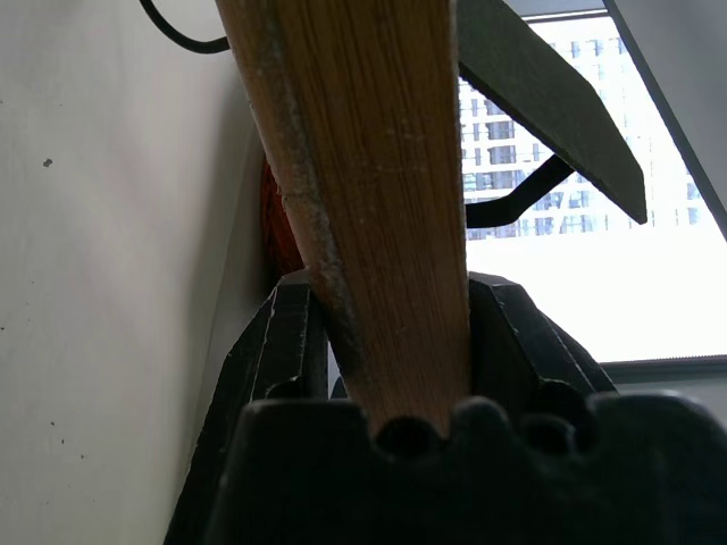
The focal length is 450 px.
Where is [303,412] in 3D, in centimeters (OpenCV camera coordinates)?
(-0.8, 2.0, 6.3)

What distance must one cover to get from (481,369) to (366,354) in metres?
0.02

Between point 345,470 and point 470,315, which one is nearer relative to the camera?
point 345,470

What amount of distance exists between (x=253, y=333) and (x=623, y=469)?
0.181 ft

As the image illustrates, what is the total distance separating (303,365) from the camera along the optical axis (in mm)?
67

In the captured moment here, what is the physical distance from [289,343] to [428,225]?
2.9cm

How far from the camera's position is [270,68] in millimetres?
60

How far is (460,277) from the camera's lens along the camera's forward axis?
7.5cm

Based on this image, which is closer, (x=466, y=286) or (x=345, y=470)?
(x=345, y=470)

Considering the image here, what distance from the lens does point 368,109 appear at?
0.06 meters

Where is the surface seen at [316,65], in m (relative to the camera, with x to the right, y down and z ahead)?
(-0.005, -0.027, 0.059)

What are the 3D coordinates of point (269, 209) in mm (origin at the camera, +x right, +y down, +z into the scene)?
(-87, -62, 442)

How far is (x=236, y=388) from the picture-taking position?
65mm

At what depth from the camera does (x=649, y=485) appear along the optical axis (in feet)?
0.15

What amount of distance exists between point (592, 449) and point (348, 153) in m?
0.05

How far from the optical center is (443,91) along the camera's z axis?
0.200ft

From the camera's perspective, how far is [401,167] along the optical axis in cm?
6.5

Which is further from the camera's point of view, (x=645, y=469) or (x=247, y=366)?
(x=247, y=366)

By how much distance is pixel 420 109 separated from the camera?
6.2 centimetres
